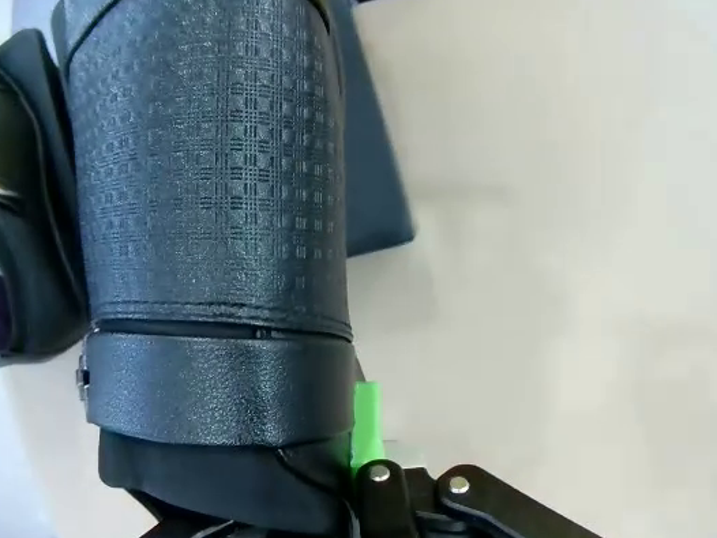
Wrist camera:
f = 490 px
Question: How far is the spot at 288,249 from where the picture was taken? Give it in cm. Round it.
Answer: 10 centimetres

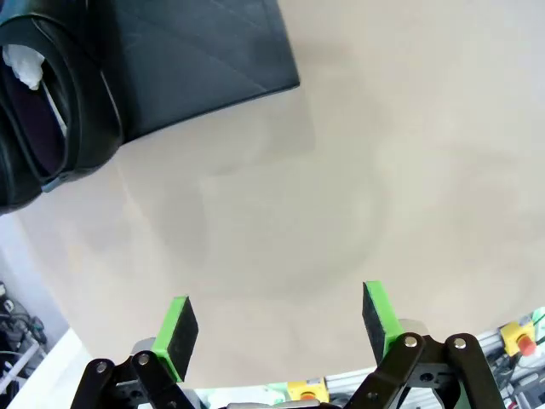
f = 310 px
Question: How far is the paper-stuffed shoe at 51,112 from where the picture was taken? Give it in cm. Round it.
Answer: 20 centimetres

